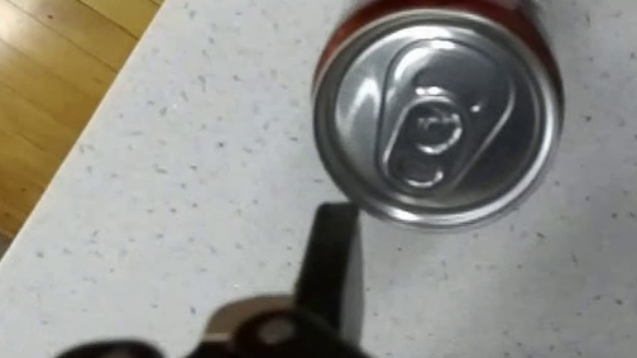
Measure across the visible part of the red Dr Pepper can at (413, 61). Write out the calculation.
True size: about 5.0 cm
Endpoints: (319, 61), (555, 61)
Size in the image = 555 - 319 = 236 px
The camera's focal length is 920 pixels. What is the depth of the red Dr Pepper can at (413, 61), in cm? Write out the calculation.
Depth = focal length * true size / size in the image = 920 * 5.0 / 236 = 19.5 cm
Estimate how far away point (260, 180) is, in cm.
32.8
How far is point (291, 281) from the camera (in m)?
0.347
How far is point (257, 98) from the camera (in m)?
0.314
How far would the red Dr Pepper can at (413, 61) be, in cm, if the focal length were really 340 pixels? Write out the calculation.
Depth = focal length * true size / size in the image = 340 * 5.0 / 236 = 7.2 cm
